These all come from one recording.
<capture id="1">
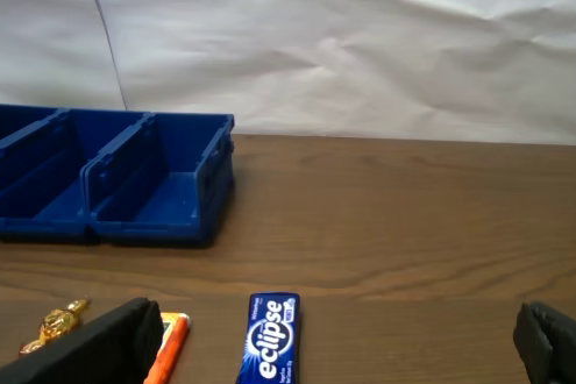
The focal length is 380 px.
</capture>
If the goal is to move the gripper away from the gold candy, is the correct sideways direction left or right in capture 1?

right

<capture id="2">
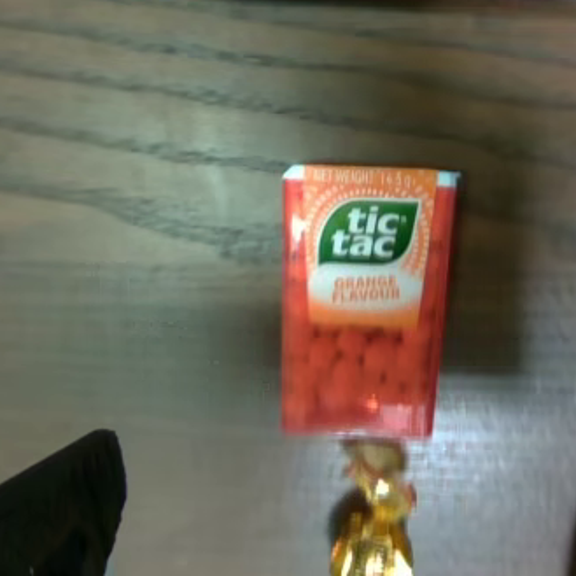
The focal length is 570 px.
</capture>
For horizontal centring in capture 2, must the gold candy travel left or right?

left

